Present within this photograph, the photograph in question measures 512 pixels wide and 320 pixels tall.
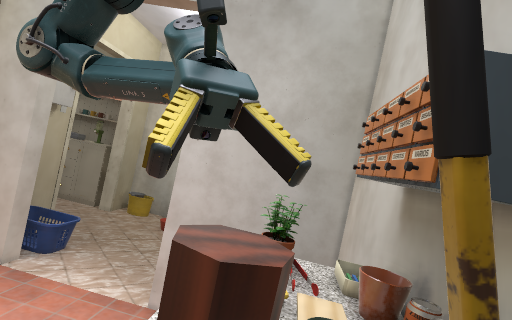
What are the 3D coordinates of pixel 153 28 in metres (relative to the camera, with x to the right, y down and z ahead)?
(-1.384, -1.776, 4.137)

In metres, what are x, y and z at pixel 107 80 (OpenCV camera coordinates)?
(-0.221, -0.118, 0.455)

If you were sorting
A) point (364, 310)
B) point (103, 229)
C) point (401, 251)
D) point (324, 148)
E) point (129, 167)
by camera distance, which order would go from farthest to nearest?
1. point (129, 167)
2. point (103, 229)
3. point (324, 148)
4. point (401, 251)
5. point (364, 310)

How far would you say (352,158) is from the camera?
1926 millimetres

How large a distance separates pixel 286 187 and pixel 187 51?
5.532 ft

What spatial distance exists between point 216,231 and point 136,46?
4430 millimetres

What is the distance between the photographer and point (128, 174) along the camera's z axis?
4542mm

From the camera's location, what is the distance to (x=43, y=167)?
297.8cm

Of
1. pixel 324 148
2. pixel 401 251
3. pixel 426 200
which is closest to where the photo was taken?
pixel 426 200

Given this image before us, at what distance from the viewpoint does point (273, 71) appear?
2003mm

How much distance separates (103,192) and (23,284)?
233.5cm

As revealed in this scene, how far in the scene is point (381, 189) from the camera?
1.322 m

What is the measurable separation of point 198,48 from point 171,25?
0.081m

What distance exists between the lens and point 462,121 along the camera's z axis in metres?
0.162

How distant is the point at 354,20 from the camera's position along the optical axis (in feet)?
6.386

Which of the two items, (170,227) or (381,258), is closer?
(381,258)

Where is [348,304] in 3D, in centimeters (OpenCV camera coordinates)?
(25.3, 39.6, 83.9)

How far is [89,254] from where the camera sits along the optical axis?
272.0 centimetres

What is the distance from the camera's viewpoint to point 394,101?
789mm

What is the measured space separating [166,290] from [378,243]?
3.911 ft

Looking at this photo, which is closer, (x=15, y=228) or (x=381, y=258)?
(x=381, y=258)

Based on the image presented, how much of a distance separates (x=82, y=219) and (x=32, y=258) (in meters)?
1.277

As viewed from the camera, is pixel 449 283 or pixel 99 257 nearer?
pixel 449 283
